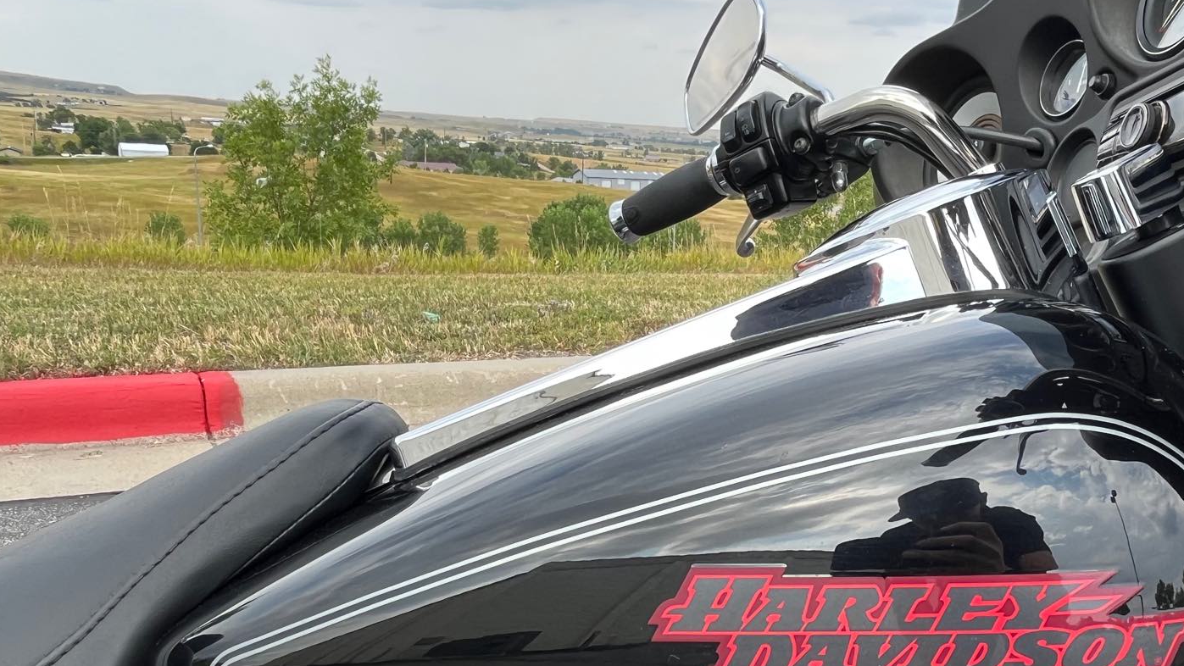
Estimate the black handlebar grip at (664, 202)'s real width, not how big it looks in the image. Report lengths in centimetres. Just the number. 4
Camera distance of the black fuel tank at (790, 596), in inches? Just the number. 33
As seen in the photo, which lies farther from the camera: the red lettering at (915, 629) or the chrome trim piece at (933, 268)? chrome trim piece
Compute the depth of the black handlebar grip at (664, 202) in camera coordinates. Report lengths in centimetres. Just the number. 132
